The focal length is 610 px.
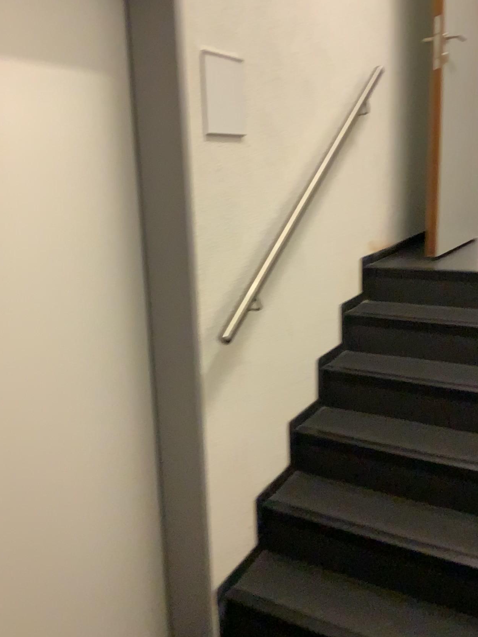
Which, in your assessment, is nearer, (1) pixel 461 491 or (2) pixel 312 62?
(1) pixel 461 491

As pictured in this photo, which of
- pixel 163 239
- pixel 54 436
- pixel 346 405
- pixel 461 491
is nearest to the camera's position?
pixel 54 436

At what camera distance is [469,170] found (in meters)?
3.55

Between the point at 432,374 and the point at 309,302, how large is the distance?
1.78ft

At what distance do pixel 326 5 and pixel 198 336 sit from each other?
147cm

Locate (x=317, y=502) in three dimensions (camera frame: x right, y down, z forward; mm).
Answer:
(272, 634, 2124)

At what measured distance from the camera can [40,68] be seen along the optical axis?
1.31 metres

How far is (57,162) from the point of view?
4.55 feet

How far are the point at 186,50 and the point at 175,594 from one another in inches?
62.1

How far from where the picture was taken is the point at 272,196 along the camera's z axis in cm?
205

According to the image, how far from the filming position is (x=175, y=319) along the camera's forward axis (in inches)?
64.9

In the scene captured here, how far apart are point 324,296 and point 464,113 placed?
1635 mm

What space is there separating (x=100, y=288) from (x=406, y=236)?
230cm

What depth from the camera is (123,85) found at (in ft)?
5.09

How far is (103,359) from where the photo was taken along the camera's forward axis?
1.59 m

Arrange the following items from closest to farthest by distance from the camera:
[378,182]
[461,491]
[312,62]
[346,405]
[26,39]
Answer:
[26,39] → [461,491] → [312,62] → [346,405] → [378,182]

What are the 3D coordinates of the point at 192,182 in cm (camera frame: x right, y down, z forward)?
(-13, -36, 161)

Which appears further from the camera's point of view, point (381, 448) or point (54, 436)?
point (381, 448)

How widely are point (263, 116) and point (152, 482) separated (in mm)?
1197

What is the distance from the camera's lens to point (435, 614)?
1838 millimetres

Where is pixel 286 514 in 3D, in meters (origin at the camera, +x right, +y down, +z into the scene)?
(0.16, 0.66, 2.08)

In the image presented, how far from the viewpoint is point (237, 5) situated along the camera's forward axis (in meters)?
1.75

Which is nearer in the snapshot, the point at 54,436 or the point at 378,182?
the point at 54,436
